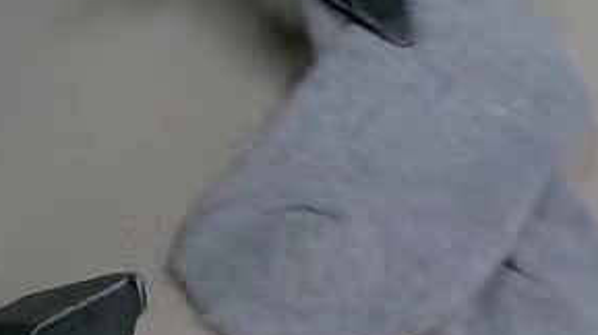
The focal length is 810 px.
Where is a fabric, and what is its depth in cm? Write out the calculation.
Pixel: (387, 191)
Endpoints: (294, 92), (510, 249)
Apparent size = √((510 - 294)² + (249 - 92)²) = 267 px
Actual size ≈ 7.7 cm
Distance = focal length × actual size / apparent size = 810 × 7.7 / 267 = 23.4 cm
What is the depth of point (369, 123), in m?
0.232
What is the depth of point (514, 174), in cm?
23.5
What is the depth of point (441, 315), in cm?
20.7
